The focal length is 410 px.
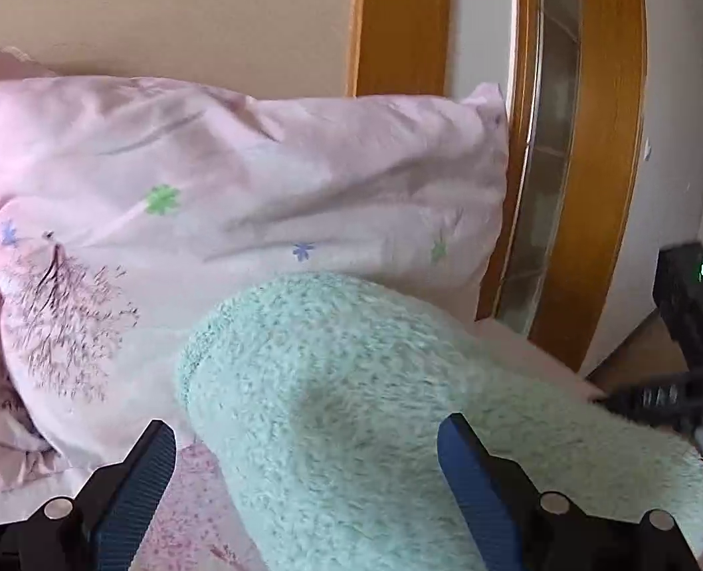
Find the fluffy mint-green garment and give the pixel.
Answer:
(410,455)

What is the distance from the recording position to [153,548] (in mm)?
223

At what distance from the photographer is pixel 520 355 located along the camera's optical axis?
55.4cm

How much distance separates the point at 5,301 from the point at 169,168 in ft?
0.59

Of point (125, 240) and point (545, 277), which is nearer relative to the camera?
point (125, 240)

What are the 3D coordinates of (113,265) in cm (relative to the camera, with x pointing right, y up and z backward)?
(-16.6, 1.7, -25.3)

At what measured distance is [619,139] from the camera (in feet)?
3.88

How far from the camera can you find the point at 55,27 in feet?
0.79

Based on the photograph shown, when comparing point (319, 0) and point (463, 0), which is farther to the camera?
point (463, 0)

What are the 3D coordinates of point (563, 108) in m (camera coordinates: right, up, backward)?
(0.797, 0.658, -1.268)

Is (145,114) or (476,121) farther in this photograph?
(476,121)

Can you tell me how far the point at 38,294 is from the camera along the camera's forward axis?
236mm

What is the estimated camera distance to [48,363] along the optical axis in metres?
0.25

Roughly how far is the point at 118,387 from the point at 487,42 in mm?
698

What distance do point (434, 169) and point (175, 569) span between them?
1.208 ft

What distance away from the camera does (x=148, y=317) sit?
0.27m

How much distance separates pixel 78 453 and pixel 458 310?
409 millimetres

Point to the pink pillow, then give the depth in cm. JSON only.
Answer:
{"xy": [230, 202], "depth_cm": 24.9}

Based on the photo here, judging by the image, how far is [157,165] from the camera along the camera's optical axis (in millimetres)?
222
